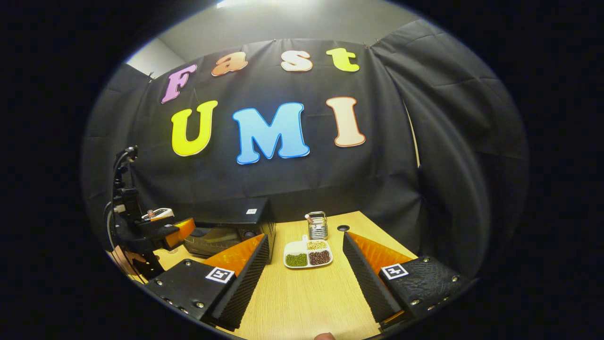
1. how far apart the surface at (387, 161) and the surface at (416, 147)
Answer in mm. No need to be exact.
259 mm
2. how far apart the surface at (349, 84) and the surface at (294, 72)
Answer in mm. No need to be exact.
332 mm
3. how far apart the surface at (309, 125) and the surface at (291, 256)
Answer in mm. No need to be exact.
658 mm
4. Does the gap between the lens and the surface at (349, 84) exceed 400 mm? Reply YES or NO.
YES
5. What's farther from the viewpoint: the surface at (291, 256) or the surface at (309, 125)?
The surface at (309, 125)
6. How far away from the viewer does the surface at (416, 147) sit? Answer in mm. No need to be exact.
736 mm
7. The surface at (294, 72) — depth? Answer in mm. No need to be exact.
695 mm
